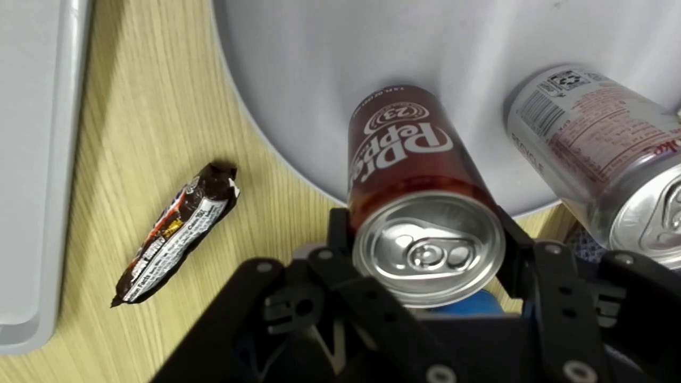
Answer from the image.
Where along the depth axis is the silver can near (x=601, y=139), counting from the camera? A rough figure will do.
The camera is 0.16 metres from the silver can near (x=601, y=139).

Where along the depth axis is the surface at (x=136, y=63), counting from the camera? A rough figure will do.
The camera is 0.22 metres from the surface at (x=136, y=63).

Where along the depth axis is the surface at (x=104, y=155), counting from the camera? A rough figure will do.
The camera is 0.25 metres from the surface at (x=104, y=155).

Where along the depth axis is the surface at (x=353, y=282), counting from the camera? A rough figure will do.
The camera is 0.10 metres from the surface at (x=353, y=282).

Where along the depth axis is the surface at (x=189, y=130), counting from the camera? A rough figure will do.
The camera is 0.24 metres from the surface at (x=189, y=130).

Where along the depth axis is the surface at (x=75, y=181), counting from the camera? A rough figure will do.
The camera is 0.26 metres from the surface at (x=75, y=181).

